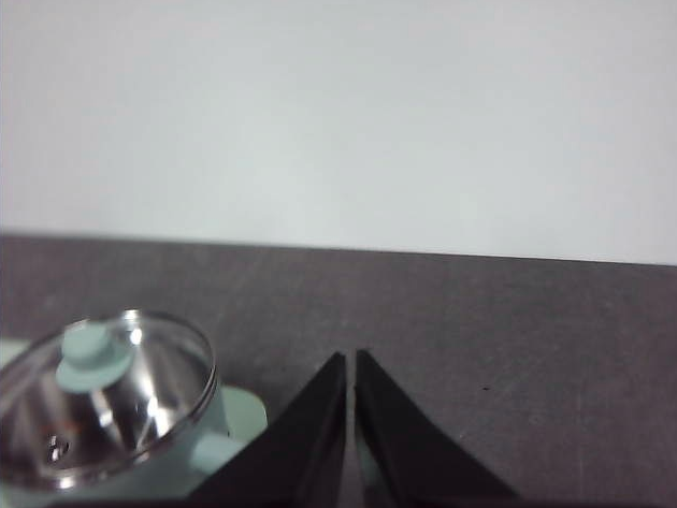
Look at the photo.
point (213, 80) camera range: 70.8 cm
point (578, 414) z distance from camera: 49.1 cm
range to point (97, 429): 36.5 cm
